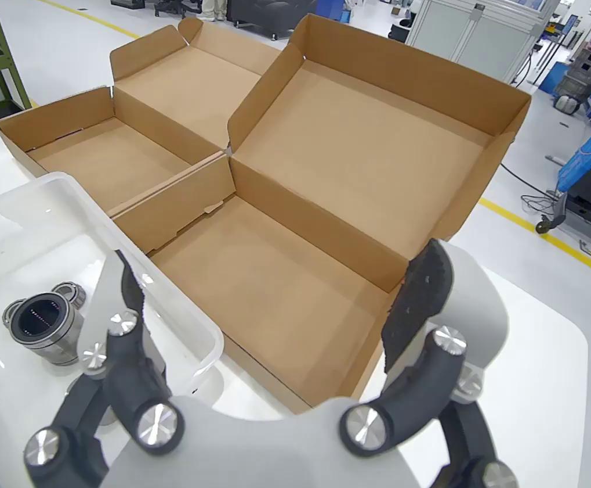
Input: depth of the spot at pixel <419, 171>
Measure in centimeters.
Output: about 37.0 centimetres
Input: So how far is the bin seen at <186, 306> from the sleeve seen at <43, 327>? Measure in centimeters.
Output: about 15.1 centimetres
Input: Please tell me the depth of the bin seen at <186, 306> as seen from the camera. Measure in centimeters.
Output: about 24.5 centimetres
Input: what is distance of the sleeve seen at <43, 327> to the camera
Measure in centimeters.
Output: about 24.8 centimetres
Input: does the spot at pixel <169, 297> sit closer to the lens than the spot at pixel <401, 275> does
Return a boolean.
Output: true
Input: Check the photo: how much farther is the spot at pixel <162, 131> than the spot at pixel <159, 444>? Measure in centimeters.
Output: about 43.0 centimetres
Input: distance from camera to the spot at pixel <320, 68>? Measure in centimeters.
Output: about 42.4 centimetres
